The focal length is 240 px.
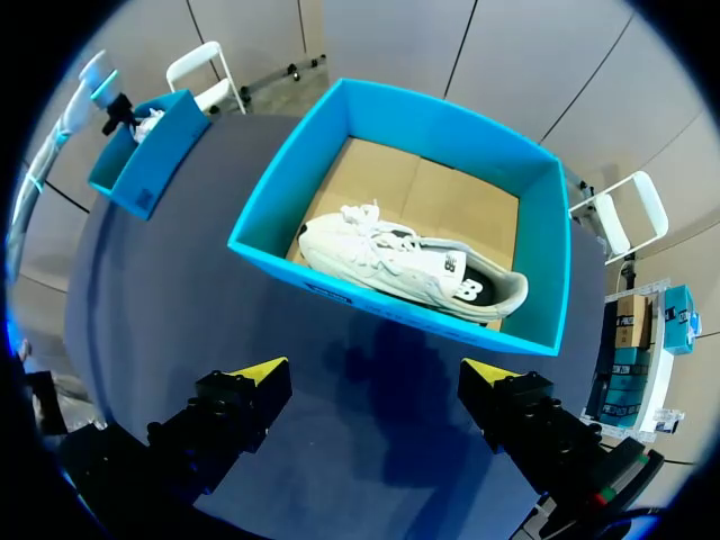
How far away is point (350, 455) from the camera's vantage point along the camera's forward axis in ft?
0.94

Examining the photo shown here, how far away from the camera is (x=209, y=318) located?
12.52 inches

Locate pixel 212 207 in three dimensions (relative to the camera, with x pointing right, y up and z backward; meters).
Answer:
(-0.313, 0.132, -0.361)

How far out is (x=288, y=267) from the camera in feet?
0.66

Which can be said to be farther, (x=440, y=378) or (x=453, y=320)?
(x=440, y=378)

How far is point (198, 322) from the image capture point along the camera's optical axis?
315mm

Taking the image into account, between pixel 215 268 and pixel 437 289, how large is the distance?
0.35 metres

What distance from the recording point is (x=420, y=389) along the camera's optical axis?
314mm

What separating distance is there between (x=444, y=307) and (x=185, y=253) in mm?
450

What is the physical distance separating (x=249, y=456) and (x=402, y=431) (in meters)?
0.26

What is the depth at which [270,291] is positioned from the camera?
33.4cm

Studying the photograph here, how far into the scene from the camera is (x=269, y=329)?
1.056ft

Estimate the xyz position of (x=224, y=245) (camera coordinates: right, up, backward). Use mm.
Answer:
(-261, 53, -346)

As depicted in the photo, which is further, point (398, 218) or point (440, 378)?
point (398, 218)

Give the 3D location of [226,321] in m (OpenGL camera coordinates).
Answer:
(-0.238, -0.071, -0.320)

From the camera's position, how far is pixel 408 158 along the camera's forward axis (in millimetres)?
392

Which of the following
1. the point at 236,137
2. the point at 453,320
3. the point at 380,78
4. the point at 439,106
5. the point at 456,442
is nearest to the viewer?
the point at 453,320

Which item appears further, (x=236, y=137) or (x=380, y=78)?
(x=380, y=78)

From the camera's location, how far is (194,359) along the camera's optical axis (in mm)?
300

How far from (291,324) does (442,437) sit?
0.29 m

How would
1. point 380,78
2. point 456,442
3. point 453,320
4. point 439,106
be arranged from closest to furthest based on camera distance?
point 453,320 → point 439,106 → point 456,442 → point 380,78

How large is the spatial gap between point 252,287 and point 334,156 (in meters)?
0.26
